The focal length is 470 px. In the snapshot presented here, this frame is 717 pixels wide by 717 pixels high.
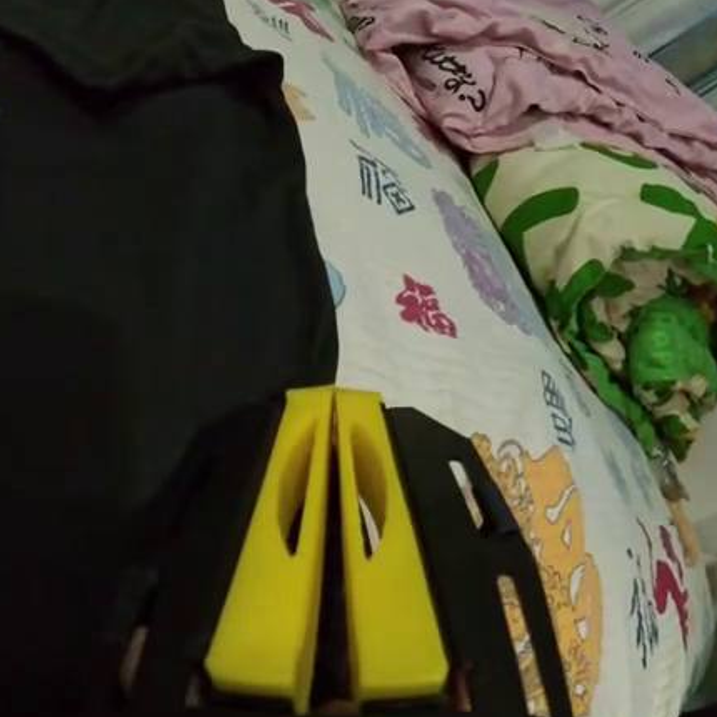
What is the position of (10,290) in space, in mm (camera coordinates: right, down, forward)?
(-104, -23, 118)

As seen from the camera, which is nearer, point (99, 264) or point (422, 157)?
point (99, 264)

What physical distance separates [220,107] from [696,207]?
27.77 inches

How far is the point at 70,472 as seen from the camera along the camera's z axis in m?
0.11

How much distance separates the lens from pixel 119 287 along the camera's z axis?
0.487 ft

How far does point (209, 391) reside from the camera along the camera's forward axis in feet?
0.52

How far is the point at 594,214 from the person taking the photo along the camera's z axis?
0.56m

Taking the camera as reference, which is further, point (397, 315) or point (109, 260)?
point (397, 315)

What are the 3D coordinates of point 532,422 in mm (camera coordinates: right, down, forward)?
(136, 48, 350)

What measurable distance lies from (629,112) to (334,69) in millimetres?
565

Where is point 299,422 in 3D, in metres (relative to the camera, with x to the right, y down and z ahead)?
(-0.013, 0.014, 0.104)

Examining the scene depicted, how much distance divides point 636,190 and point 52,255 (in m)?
0.69

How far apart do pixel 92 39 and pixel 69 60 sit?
0.103 feet

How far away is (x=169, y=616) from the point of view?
2.34 inches

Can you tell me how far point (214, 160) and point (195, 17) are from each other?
14.7 centimetres

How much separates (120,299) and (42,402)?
1.88 inches

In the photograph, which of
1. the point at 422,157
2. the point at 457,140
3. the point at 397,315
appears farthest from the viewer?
the point at 457,140

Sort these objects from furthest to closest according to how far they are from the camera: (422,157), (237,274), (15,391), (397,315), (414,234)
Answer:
(422,157)
(414,234)
(397,315)
(237,274)
(15,391)

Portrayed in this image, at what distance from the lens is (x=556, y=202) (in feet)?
1.95

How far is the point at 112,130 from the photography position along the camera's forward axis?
175 millimetres

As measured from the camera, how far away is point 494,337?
382mm

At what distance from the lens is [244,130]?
250 mm
